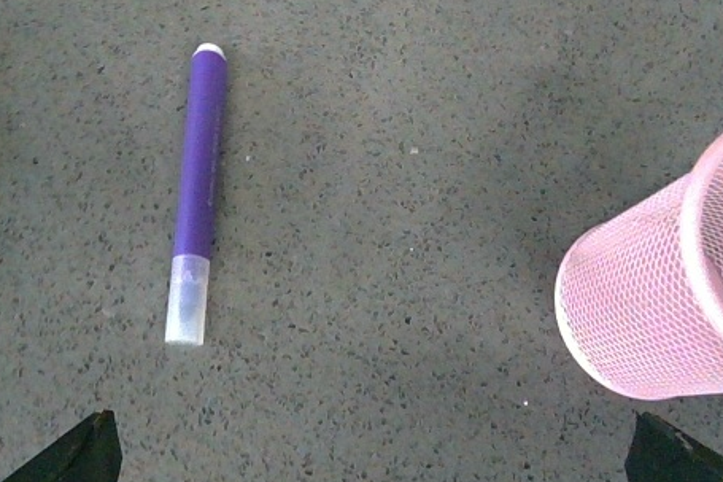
**Question:** How far in front of the tool tip does the purple pen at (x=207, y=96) sit along the approach axis, ignoring sideways offset?
**Answer:** 20.1 cm.

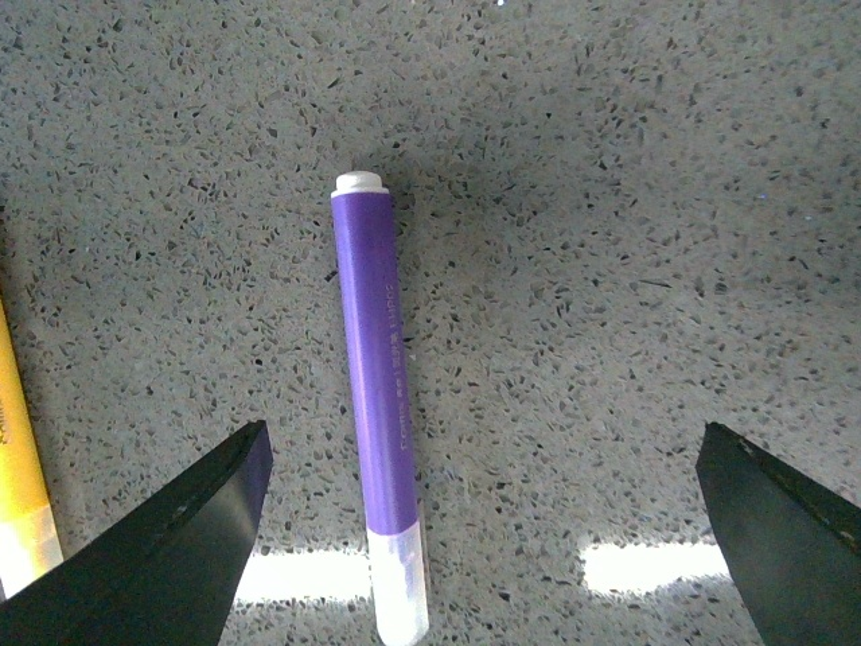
**Question:** How far in front of the tool tip does the yellow marker sit along the approach axis, ignoring sideways offset?
**Answer:** 2.9 cm.

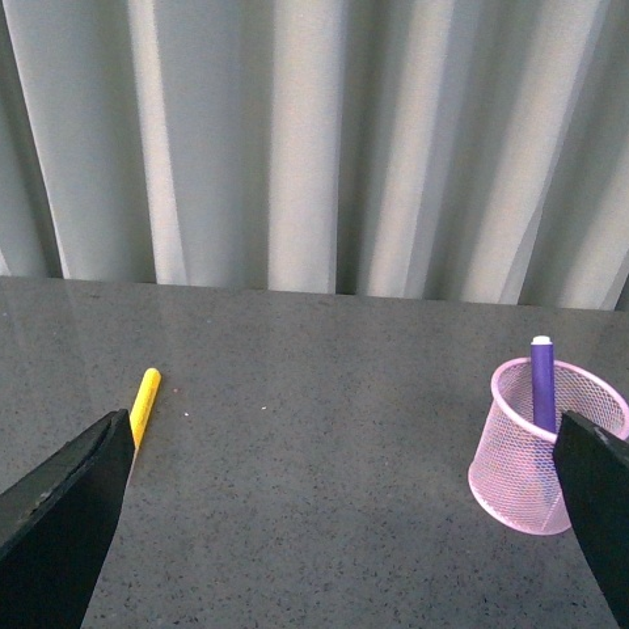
**Question:** How far in front of the tool tip does the yellow marker sit along the approach axis, ignoring sideways offset?
**Answer:** 27.1 cm.

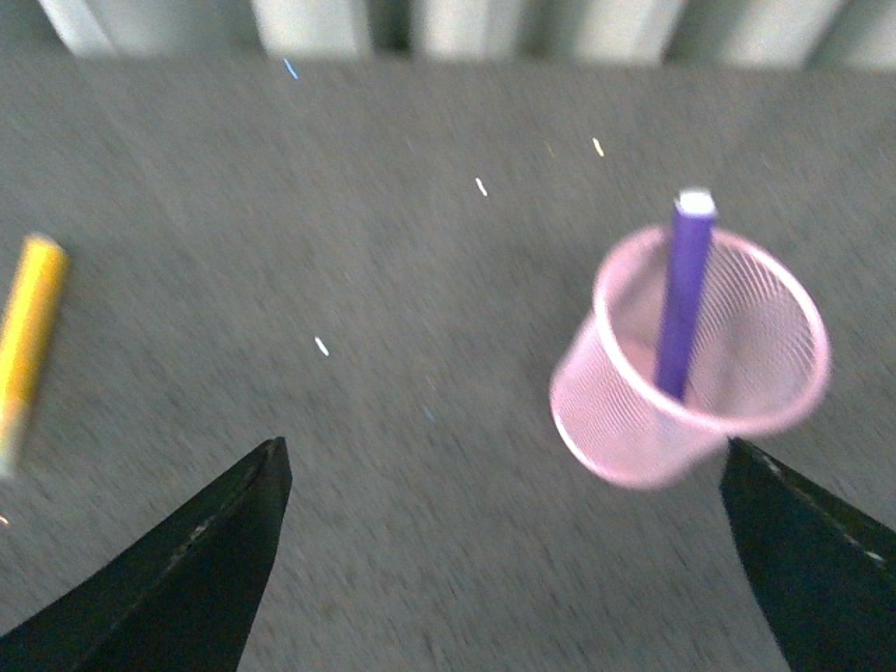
**Question:** How far in front of the tool tip does the purple pen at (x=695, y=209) sit along the approach axis, ignoring sideways offset?
**Answer:** 12.3 cm.

